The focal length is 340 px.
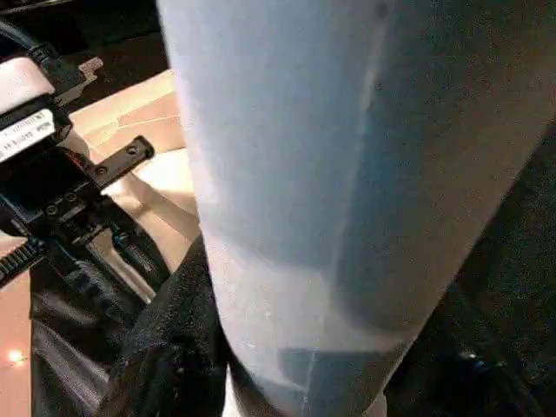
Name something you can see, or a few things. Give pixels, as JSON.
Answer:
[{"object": "leg", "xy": [347, 174]}]

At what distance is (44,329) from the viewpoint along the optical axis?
0.210 meters

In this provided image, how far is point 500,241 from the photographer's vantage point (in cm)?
23.2

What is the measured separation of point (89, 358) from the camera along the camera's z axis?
0.648ft

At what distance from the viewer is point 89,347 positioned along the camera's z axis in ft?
0.668

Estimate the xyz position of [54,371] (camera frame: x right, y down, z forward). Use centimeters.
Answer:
(-12.5, 9.1, 19.1)

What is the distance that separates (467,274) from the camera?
0.214m

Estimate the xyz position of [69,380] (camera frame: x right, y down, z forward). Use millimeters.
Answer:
(-114, 94, 187)

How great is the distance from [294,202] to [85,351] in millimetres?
211

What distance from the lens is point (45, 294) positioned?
23.1cm

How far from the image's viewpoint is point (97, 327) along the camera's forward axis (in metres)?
0.213

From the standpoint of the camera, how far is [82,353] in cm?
20.0
